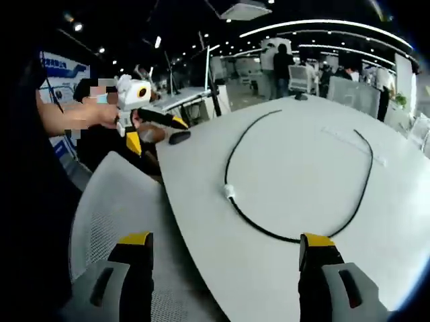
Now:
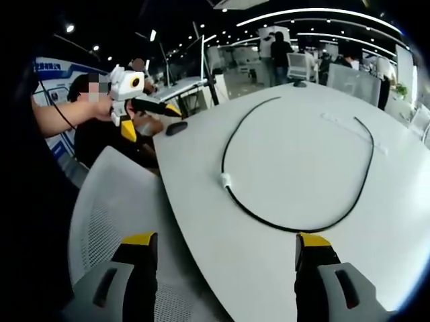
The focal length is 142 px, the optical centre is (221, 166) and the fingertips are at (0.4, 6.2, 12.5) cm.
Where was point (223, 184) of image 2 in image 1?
[227, 195]
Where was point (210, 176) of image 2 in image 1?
[213, 187]
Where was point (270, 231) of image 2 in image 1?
[273, 242]
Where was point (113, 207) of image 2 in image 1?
[117, 212]
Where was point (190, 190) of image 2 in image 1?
[193, 200]
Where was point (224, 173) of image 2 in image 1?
[228, 184]
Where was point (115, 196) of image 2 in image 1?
[119, 202]
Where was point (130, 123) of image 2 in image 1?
[135, 134]
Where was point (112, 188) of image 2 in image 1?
[115, 194]
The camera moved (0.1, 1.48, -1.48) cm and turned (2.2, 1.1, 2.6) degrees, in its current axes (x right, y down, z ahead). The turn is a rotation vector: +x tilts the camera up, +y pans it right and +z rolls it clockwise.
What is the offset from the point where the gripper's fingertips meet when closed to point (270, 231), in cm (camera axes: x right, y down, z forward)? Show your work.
In image 1: (273, 242)
Lens distortion: too large to triangulate
Estimated depth ~ 20.3 cm
Right of the camera ~ 7.9 cm
Down from the camera ~ 10.6 cm
From the fingertips = (right, down, depth) - fingertips = (7.9, 10.6, 20.3) - (0.4, 6.2, 12.5) = (7.5, 4.4, 7.8) cm
Is that point where the fingertips would close? no
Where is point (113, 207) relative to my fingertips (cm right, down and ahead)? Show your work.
In image 1: (117, 212)
Lens distortion: too large to triangulate
Estimated depth ~ 20.9 cm
Right of the camera ~ -20.8 cm
Down from the camera ~ 8.0 cm
From the fingertips = (right, down, depth) - fingertips = (-20.8, 8.0, 20.9) - (0.4, 6.2, 12.5) = (-21.2, 1.8, 8.4) cm
Is that point where the fingertips would close? no
